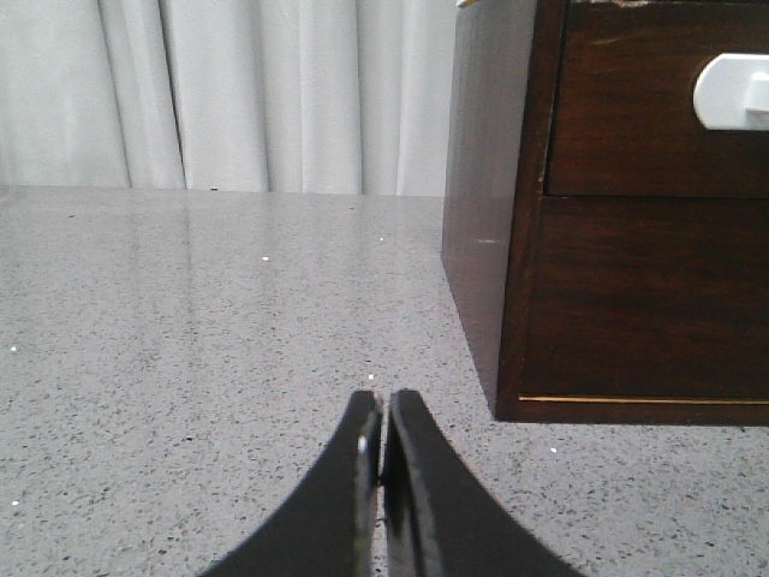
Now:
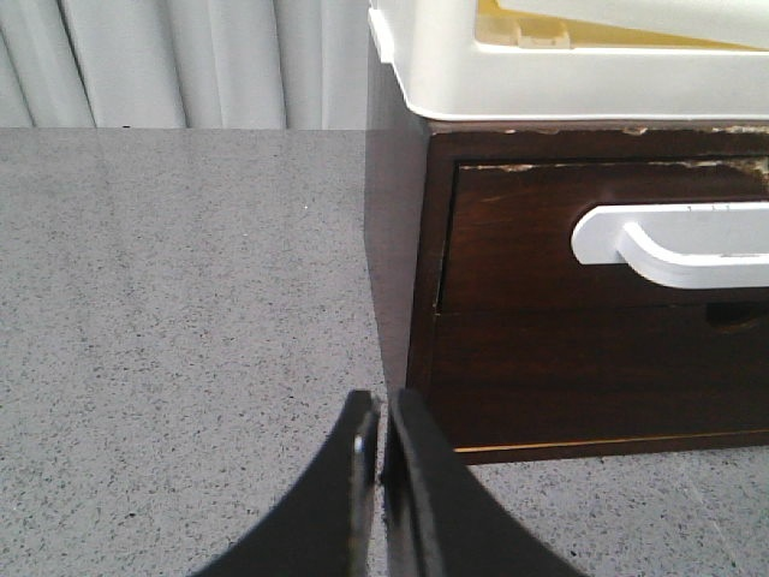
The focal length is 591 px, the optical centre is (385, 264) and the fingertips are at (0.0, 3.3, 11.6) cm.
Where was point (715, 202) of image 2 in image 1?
out of view
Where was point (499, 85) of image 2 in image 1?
out of view
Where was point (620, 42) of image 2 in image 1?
out of view
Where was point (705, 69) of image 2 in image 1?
out of view
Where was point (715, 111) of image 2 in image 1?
out of view
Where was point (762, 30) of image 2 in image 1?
out of view
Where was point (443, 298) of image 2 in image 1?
[551, 173]
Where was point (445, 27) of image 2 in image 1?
out of view
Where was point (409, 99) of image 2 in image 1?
out of view
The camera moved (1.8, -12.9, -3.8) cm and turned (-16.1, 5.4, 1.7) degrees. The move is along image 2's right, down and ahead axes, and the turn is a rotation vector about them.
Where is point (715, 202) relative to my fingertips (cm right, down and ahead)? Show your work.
In image 1: out of view, so can't triangulate
Estimated depth ≈ 26.6 cm
Right of the camera ≈ 14.7 cm
Down from the camera ≈ -2.8 cm
Offset = (right, down, depth) − fingertips = (14.7, -2.8, 26.6) − (0.0, 3.3, 11.6) = (14.7, -6.1, 15.0) cm
If I closed now, would that point be between the fingertips? no
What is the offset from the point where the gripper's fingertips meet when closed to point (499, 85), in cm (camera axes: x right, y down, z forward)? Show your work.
In image 1: out of view, so can't triangulate
Estimated depth ≈ 23.2 cm
Right of the camera = (x − centre x) × depth ÷ focal length = (499 − 385) × 23.2 ÷ 591 = 4.5 cm
Down from the camera = (y − centre y) × depth ÷ focal length = (85 − 264) × 23.2 ÷ 591 = -7.0 cm
Offset = (right, down, depth) − fingertips = (4.5, -7.0, 23.2) − (0.0, 3.3, 11.6) = (4.5, -10.3, 11.6) cm
If I closed now, would that point be between the fingertips? no
